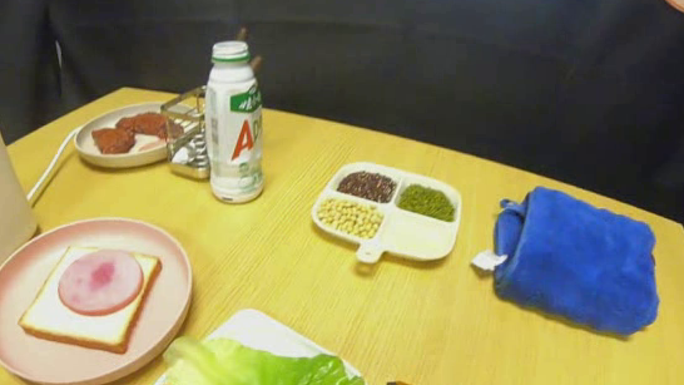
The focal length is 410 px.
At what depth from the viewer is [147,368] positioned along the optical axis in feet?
0.842

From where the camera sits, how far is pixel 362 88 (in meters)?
0.690

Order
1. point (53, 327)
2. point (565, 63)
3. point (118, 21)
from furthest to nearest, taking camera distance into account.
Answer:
point (118, 21), point (565, 63), point (53, 327)

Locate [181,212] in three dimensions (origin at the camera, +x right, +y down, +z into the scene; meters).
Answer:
(-0.180, 0.024, 0.437)

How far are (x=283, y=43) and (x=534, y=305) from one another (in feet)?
2.009

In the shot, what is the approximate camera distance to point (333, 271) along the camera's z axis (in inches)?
14.85

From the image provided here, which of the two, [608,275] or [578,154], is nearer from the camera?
[608,275]

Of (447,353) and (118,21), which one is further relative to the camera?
(118,21)

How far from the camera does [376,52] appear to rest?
65.0 cm

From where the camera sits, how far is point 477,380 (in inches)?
11.01

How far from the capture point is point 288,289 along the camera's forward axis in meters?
0.351

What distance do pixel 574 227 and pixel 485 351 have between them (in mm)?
169

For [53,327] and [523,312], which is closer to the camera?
[53,327]

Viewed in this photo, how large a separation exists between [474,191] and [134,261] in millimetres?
423

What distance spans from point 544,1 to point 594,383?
0.576 meters

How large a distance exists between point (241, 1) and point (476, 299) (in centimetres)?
66.9

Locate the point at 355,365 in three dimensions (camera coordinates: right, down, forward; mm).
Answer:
(13, 149, 285)

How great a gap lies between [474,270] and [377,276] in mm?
103

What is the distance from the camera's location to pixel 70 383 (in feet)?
0.682

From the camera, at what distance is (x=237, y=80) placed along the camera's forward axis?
0.386m

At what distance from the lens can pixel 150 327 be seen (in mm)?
285

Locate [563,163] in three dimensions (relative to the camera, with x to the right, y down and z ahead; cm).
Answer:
(38.7, -6.6, 64.4)

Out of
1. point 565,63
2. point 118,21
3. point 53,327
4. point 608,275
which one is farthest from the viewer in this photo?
point 118,21
